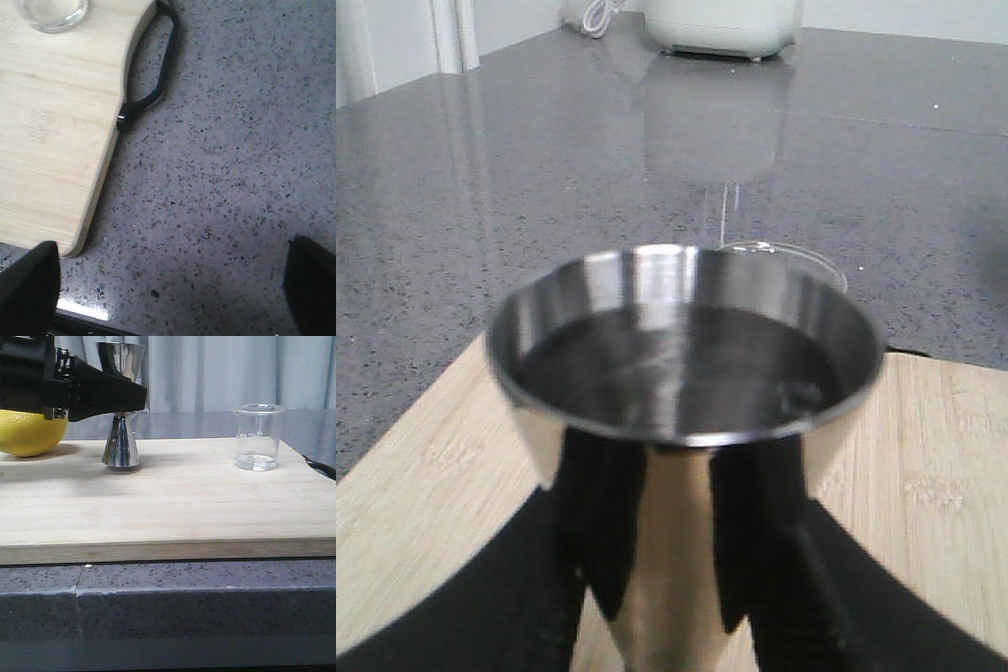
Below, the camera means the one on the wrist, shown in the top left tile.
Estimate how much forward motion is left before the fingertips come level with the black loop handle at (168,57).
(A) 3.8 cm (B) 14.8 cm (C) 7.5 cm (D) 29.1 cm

B

